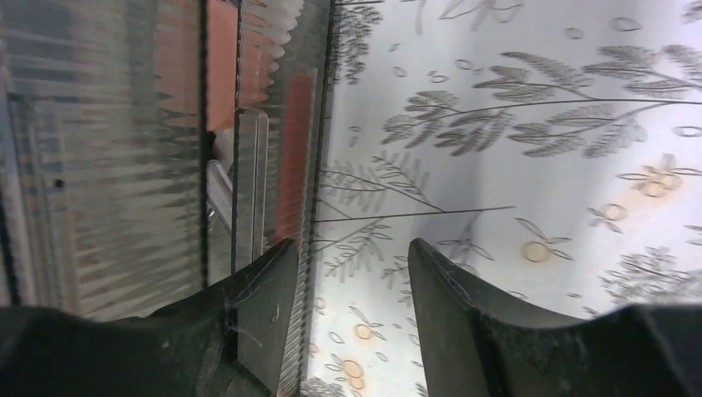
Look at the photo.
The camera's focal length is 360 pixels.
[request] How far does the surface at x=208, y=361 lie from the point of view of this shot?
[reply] 6.1 centimeters
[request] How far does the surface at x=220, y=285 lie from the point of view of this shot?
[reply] 9.3 centimeters
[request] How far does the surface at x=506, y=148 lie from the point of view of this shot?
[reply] 12.9 centimeters
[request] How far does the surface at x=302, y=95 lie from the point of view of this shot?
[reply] 14.6 centimeters
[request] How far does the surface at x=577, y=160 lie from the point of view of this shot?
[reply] 11.9 centimeters
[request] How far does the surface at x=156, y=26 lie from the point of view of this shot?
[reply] 9.4 centimeters
